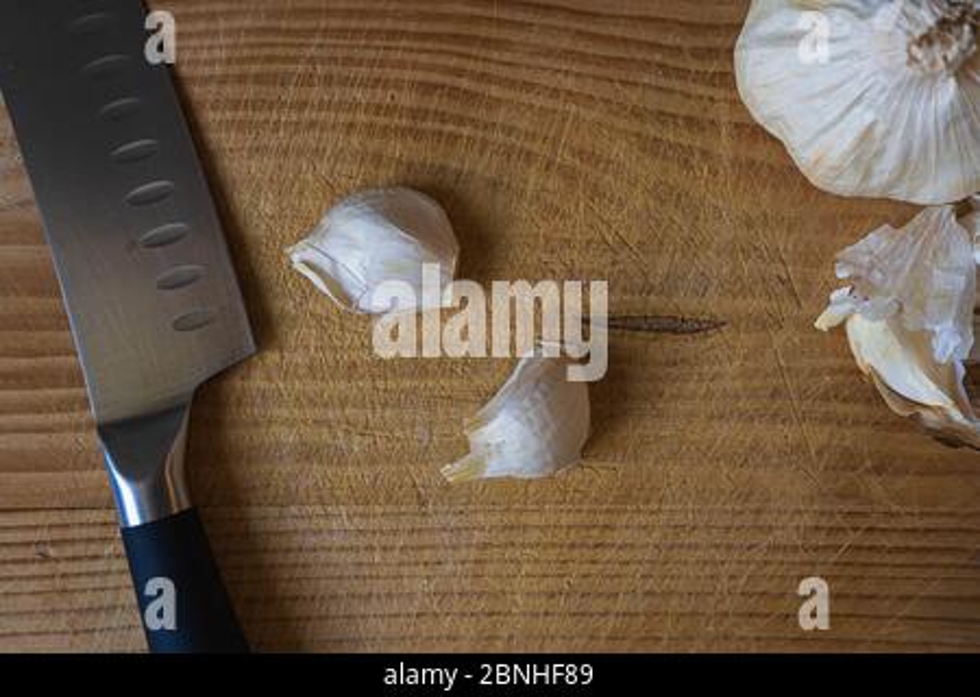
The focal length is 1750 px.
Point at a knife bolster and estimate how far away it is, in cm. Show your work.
Location: (147, 465)
Endpoints: (142, 523), (151, 414)
Size in pixels = sqrt((151 - 142)^2 + (523 - 414)^2) = 109 px
True size: about 2.5 cm
Depth = focal length * true size / size in pixels = 1750 * 2.5 / 109 = 40.1 cm
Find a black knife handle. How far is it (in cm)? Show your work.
Location: (181, 589)
Endpoints: (151, 523), (210, 652)
Size in pixels = sqrt((210 - 151)^2 + (652 - 523)^2) = 142 px
True size: about 3.2 cm
Depth = focal length * true size / size in pixels = 1750 * 3.2 / 142 = 39.4 cm
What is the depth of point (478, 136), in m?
0.415
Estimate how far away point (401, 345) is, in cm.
41.5
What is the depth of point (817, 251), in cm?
41.5
